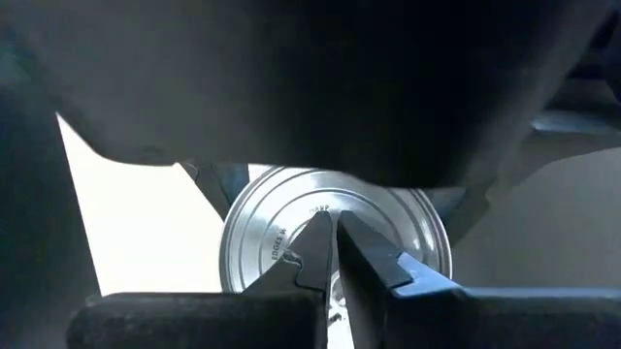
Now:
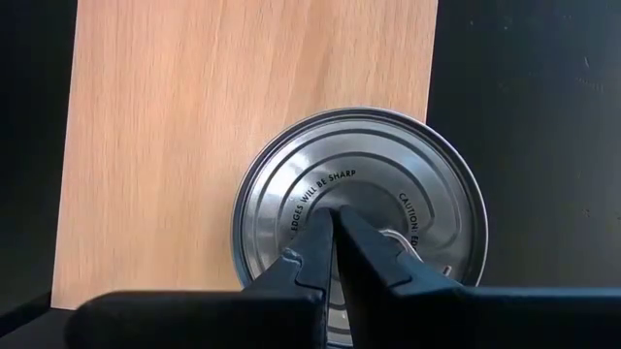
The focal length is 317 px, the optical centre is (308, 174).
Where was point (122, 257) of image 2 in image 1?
hidden
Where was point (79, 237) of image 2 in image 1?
hidden
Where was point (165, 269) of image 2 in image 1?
hidden
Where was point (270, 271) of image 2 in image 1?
on the gripper
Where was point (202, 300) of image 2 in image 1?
on the gripper
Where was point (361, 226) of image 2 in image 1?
on the gripper
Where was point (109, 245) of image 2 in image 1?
hidden
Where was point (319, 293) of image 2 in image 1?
on the gripper
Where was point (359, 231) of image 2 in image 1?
on the gripper
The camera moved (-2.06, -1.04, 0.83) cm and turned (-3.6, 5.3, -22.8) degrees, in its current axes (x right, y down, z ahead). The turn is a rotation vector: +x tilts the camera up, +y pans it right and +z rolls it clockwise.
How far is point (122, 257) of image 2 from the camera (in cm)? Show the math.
Match in image 1: hidden, so can't triangulate
Depth ≈ 17.7 cm
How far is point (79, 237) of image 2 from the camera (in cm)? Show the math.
Match in image 1: hidden, so can't triangulate
Depth ≈ 17.8 cm
